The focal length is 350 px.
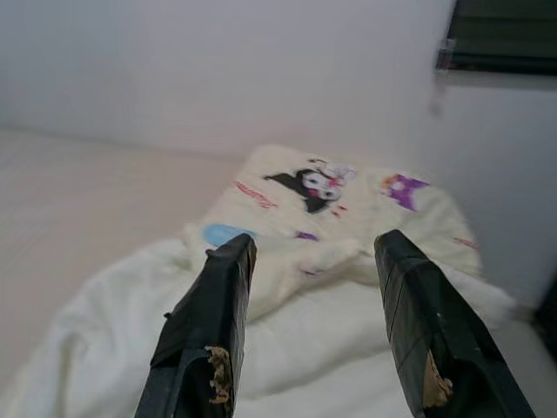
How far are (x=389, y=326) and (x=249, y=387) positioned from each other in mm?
396

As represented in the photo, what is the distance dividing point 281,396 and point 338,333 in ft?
0.387

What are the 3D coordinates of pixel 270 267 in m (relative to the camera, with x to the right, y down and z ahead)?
(-0.015, 0.096, 0.533)

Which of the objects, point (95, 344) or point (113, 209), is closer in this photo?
point (95, 344)

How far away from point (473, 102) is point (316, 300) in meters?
0.726

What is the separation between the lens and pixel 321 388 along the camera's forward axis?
0.459m

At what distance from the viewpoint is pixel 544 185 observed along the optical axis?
985mm

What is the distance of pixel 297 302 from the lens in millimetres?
533

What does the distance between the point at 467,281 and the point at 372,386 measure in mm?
223

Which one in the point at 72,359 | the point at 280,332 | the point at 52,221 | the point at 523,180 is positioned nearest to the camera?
the point at 72,359

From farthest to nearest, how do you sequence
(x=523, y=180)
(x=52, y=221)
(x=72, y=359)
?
(x=523, y=180)
(x=52, y=221)
(x=72, y=359)

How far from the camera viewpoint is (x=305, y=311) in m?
0.523

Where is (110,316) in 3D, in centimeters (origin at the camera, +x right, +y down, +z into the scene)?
(-22.6, 14.9, 46.5)

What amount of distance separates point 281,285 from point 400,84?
686mm

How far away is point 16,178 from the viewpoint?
3.103 ft

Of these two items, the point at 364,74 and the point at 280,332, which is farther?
the point at 364,74

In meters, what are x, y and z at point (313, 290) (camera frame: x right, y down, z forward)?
(0.053, 0.135, 0.552)

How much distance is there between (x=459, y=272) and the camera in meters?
0.555

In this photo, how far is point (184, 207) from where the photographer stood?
84.8cm

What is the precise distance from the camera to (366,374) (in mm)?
488

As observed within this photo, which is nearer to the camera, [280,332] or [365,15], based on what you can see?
[280,332]

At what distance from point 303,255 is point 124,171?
0.666 metres

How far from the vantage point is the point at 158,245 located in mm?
575
